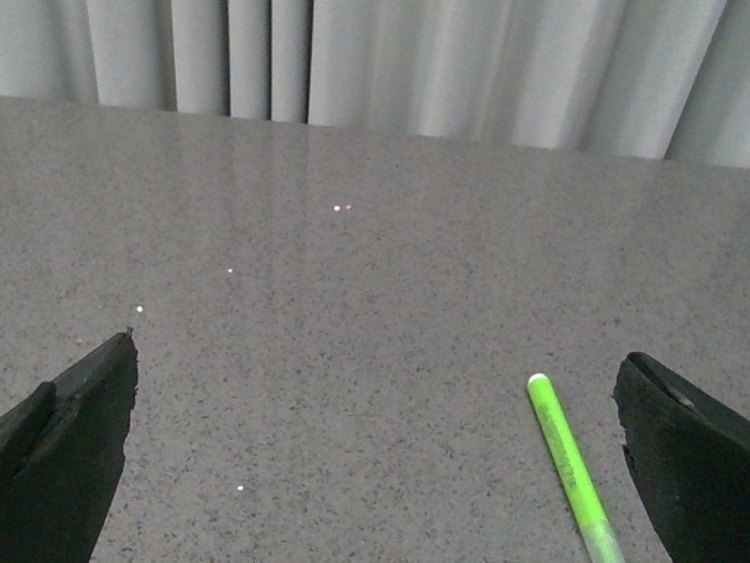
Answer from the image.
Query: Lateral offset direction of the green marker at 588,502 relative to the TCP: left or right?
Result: Right.
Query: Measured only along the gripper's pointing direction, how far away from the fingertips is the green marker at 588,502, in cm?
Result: 11.3 cm.
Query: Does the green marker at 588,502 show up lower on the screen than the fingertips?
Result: Yes.
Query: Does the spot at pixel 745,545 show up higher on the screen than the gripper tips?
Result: No.
